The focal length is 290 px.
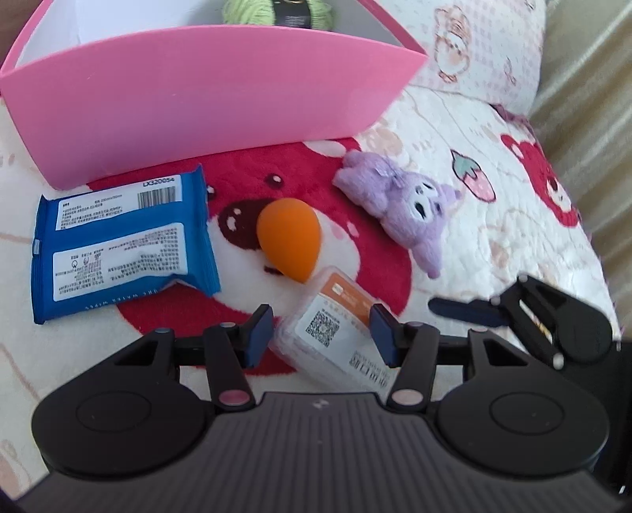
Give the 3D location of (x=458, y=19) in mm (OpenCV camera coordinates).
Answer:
(220, -355, 326)

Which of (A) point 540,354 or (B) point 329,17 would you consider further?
(B) point 329,17

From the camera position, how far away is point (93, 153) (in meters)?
0.136

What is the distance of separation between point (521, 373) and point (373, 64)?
197 millimetres

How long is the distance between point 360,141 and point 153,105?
194 millimetres

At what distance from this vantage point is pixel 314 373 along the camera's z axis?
14.4cm

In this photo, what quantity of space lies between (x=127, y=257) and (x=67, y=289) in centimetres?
4.4

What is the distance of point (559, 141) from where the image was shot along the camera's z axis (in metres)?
0.668

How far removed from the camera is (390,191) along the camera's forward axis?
0.220m

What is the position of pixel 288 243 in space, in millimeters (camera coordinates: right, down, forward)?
(-18, 0, 171)

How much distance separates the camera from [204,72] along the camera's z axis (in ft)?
0.421

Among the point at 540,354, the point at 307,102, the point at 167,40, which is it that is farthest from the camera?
the point at 307,102

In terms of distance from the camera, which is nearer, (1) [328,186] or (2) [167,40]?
(2) [167,40]

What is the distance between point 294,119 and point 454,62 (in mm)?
341

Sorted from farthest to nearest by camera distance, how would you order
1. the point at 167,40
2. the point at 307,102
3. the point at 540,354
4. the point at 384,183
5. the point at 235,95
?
the point at 384,183
the point at 307,102
the point at 235,95
the point at 540,354
the point at 167,40

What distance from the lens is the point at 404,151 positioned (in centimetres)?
29.1

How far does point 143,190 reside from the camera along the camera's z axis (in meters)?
0.149

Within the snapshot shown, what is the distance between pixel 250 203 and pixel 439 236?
0.472 ft

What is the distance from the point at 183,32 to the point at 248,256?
0.136 meters

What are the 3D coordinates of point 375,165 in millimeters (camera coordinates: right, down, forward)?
(43, -60, 219)

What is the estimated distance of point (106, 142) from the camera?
13.5 centimetres

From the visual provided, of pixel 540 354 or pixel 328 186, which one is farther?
pixel 328 186

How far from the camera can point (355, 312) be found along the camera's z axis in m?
0.155
